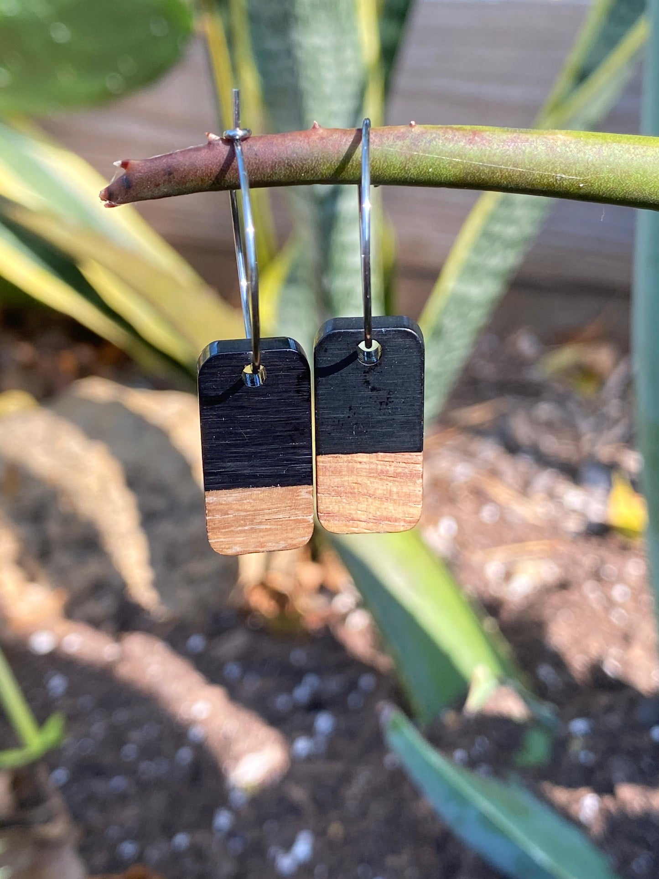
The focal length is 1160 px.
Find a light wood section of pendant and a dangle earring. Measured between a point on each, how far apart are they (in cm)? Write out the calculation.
Light wood section of pendant: at (259, 518), depth ≈ 13.9 cm
Dangle earring: at (254, 417), depth ≈ 13.4 cm
Difference across the image ≈ 1.2 cm
Depth difference = 13.9 − 13.4 = 0.5 cm
Total distance = √(difference across the image² + depth difference²) = √(1.2² + 0.5²) = 1.3 cm
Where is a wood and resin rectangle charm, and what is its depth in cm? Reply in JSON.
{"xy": [368, 426], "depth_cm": 13.6}
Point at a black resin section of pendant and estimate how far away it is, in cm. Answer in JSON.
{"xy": [256, 416], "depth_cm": 13.4}
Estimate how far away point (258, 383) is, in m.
0.132
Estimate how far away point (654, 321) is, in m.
0.179
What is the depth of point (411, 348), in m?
0.132
